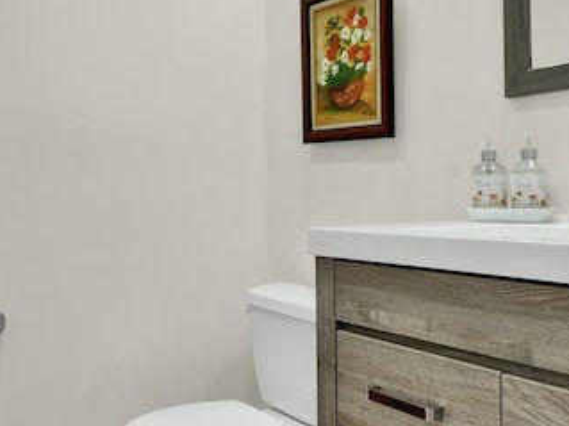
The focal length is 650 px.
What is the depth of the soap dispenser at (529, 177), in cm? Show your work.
Edge pixels: (530, 135), (528, 209)
Real size ≈ 16.8 cm
Apparent size = √((530 - 528)² + (209 - 135)²) = 74 px
Depth = focal length · real size / apparent size = 650 · 16.8 / 74 = 147.6 cm
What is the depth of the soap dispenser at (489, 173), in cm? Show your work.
Edge pixels: (489, 139), (488, 208)
Real size ≈ 16.6 cm
Apparent size = √((489 - 488)² + (208 - 139)²) = 69 px
Depth = focal length · real size / apparent size = 650 · 16.6 / 69 = 156.4 cm
